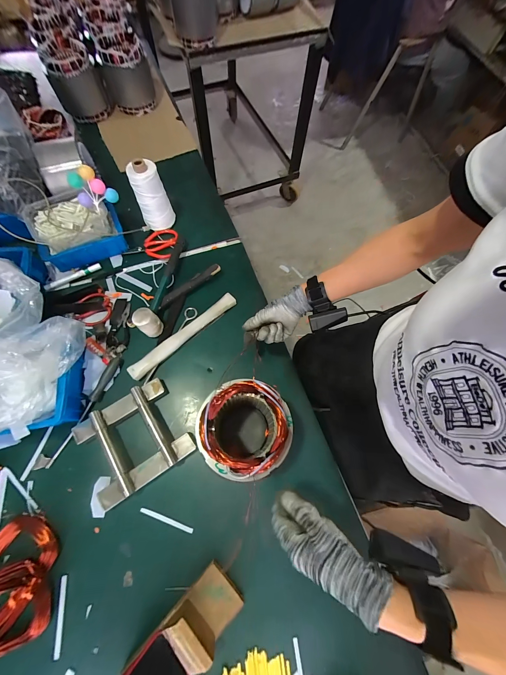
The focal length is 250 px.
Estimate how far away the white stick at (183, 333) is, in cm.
59.8
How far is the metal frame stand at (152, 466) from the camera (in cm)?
51.0
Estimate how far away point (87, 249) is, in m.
0.579
